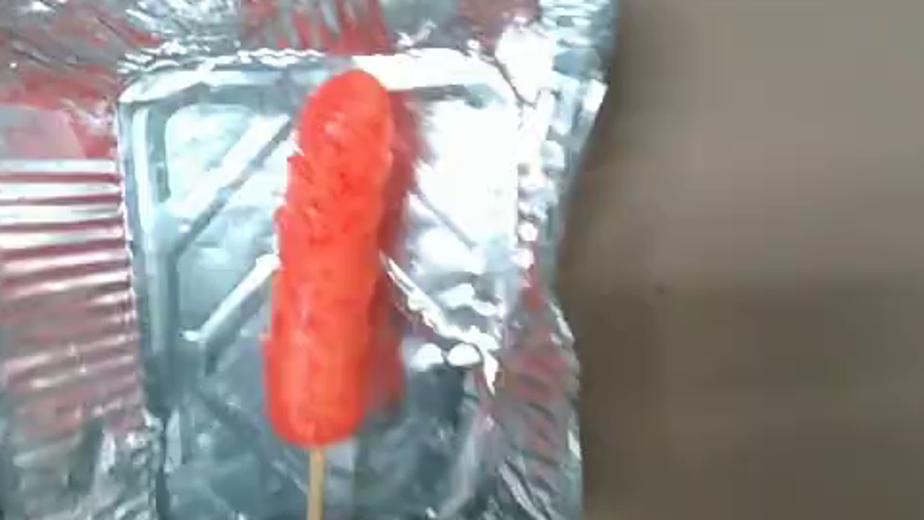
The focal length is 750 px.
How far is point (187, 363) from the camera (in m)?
0.21
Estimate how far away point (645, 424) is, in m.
0.22
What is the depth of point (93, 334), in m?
0.20
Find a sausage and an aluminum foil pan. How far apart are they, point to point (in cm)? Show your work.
Sausage: at (330, 257), depth: about 19.0 cm
Aluminum foil pan: at (54, 307), depth: about 19.0 cm
Offset in the image plane: about 7.2 cm
Depth offset = 19.0 - 19.0 = 0.0 cm
Distance = sqrt(offset in the image plane^2 + depth offset^2) = sqrt(7.2^2 + 0.0^2) = 7.2 cm
